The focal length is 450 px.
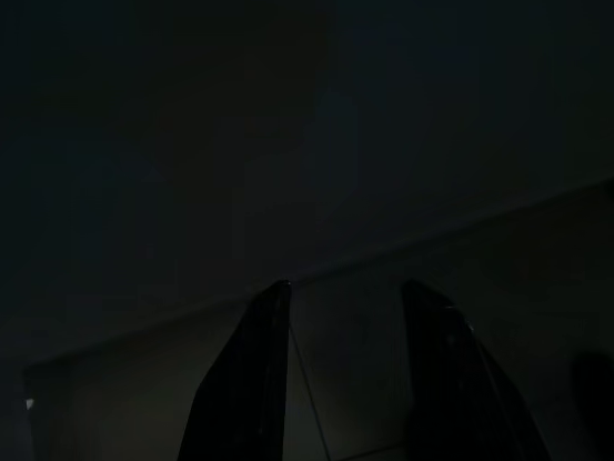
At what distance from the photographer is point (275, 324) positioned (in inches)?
3.45

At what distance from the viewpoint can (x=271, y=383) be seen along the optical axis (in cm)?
7.5

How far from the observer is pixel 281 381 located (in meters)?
0.08

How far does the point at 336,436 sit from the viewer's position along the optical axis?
0.63 metres
